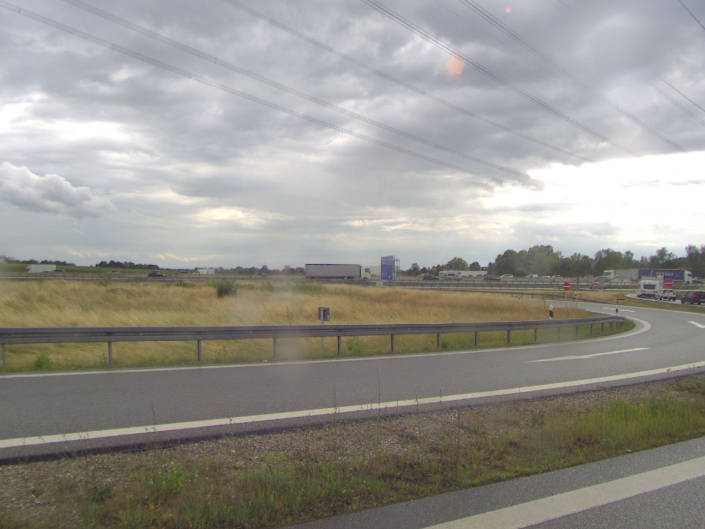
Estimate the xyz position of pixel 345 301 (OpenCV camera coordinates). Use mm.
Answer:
(-426, 2045, 30713)

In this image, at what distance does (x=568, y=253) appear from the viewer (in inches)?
2163

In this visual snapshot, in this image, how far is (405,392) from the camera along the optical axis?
25.5ft

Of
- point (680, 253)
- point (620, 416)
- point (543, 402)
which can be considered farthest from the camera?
point (680, 253)

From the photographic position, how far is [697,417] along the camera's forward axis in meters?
7.20

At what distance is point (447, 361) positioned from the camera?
1195cm

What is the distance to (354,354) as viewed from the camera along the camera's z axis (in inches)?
516

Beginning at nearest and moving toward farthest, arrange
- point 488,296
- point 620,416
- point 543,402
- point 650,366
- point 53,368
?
point 620,416
point 543,402
point 53,368
point 650,366
point 488,296

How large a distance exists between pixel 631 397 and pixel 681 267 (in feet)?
172

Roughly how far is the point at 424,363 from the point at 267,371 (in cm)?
367

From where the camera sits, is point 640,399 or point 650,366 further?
point 650,366

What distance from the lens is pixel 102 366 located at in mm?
9774

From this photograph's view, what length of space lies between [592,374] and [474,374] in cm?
219

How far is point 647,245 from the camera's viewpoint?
55641 millimetres

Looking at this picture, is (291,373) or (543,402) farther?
(291,373)

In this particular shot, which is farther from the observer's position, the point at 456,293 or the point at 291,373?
the point at 456,293

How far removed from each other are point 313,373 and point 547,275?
50230mm

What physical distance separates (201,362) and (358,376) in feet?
11.9

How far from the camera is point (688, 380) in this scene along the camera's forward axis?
396 inches

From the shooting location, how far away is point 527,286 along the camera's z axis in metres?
55.9

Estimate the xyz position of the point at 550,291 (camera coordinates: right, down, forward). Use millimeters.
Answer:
(19524, 2644, 55317)

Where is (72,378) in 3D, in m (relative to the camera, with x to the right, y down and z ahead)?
(-4.60, 1.80, 8.39)

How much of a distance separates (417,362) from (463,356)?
221 cm
